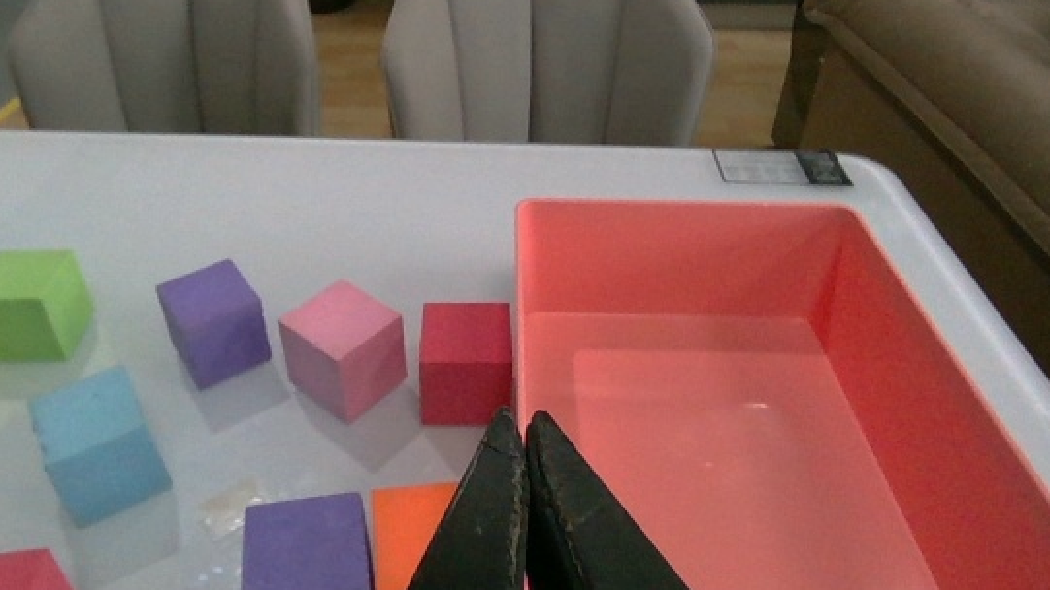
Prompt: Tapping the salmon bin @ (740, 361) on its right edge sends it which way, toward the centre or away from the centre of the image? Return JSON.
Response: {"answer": "toward the centre"}

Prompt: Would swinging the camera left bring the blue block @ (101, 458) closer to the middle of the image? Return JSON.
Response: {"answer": "yes"}

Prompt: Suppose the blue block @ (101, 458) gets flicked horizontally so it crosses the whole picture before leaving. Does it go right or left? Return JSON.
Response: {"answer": "right"}

